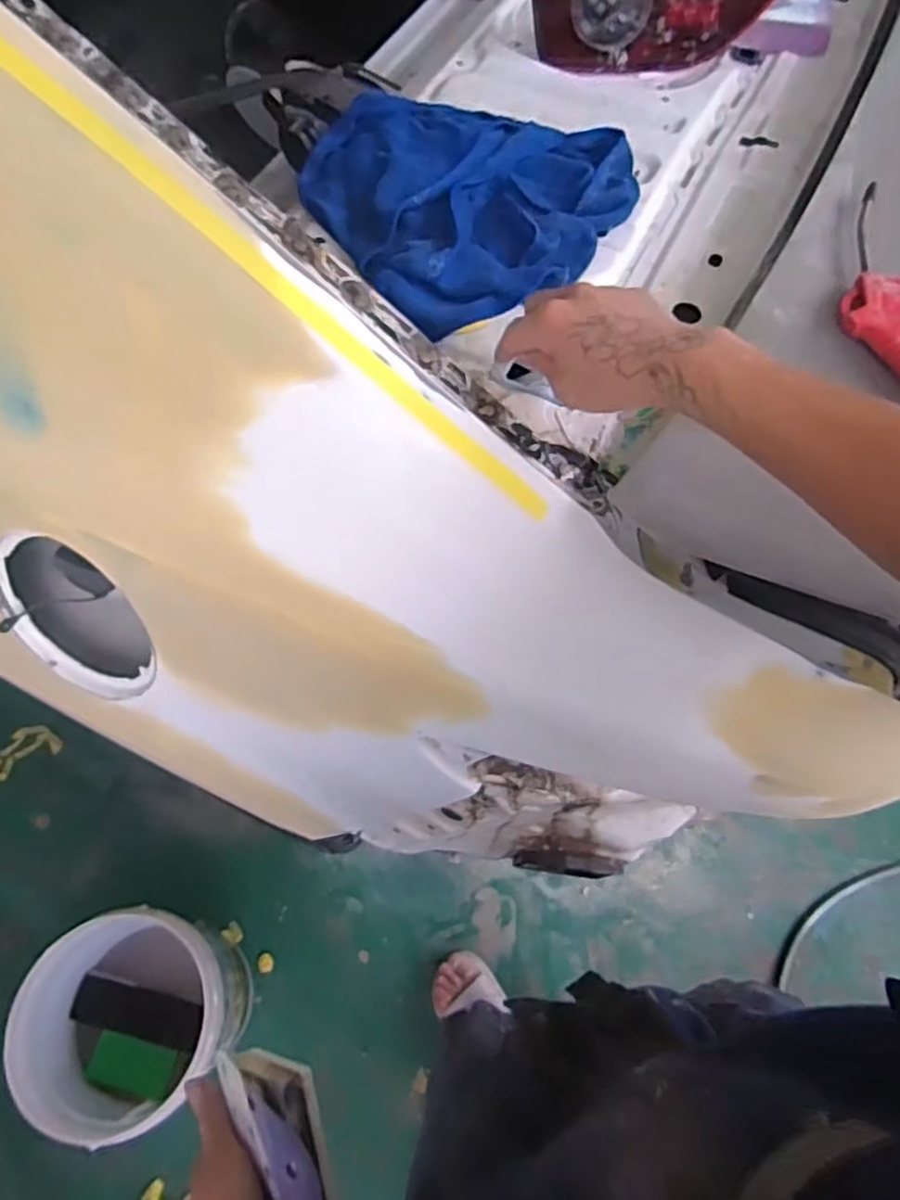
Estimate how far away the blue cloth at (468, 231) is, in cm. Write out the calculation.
Edges: (298, 194), (639, 194)
Physical size ≈ 30.4 cm
Apparent size = 639 − 298 = 341 px
Focal length ≈ 700 px
Depth = focal length × physical size ÷ apparent size = 700 × 30.4 ÷ 341 = 62.4 cm
